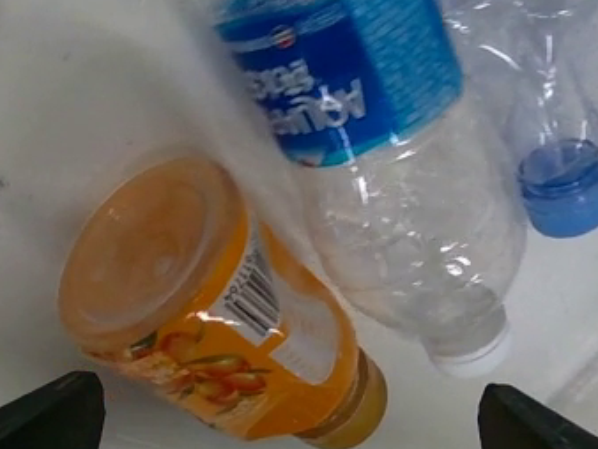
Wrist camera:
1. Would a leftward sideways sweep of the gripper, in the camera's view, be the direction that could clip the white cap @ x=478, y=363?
no
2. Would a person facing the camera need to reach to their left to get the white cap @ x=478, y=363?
yes
